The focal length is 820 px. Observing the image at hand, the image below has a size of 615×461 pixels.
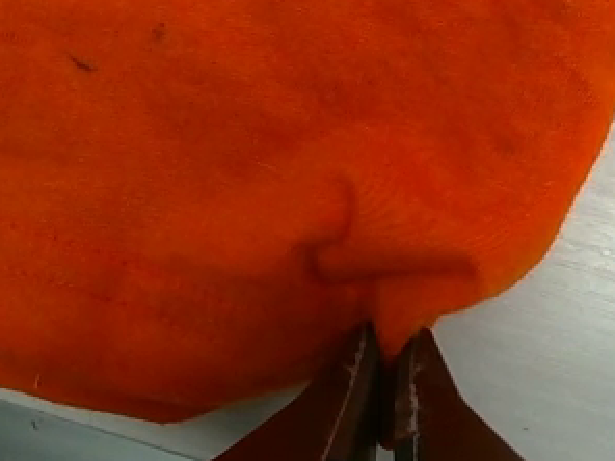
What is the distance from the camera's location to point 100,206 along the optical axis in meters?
0.142

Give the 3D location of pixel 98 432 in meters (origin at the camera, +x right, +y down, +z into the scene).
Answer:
(-0.041, 0.041, 0.170)

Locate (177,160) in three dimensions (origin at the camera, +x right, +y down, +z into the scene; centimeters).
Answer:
(-2.1, -1.1, 13.9)

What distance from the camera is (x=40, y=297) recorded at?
0.145m

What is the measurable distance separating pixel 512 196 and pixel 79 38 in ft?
0.243

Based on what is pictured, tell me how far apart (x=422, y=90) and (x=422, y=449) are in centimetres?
6.4

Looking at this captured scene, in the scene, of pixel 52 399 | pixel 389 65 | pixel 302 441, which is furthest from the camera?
pixel 52 399

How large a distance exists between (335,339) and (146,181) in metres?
0.042

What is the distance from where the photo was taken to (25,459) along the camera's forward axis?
17.5cm

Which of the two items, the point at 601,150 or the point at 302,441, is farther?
the point at 601,150

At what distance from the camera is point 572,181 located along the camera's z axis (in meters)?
0.133

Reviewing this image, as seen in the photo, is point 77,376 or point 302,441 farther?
point 77,376

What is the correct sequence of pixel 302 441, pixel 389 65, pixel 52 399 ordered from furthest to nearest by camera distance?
pixel 52 399 > pixel 389 65 > pixel 302 441

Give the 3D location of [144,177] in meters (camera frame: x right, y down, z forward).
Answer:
(-0.026, -0.009, 0.140)

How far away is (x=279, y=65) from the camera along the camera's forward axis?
0.439 feet

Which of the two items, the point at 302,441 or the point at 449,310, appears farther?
the point at 449,310

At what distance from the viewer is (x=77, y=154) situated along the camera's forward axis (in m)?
0.141

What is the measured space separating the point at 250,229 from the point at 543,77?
0.054 metres

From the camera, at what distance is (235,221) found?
0.139 metres

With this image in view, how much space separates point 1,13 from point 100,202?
0.108 feet

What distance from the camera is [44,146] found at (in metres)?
0.141

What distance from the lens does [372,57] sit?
132mm

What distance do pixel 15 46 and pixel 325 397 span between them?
7.6 cm
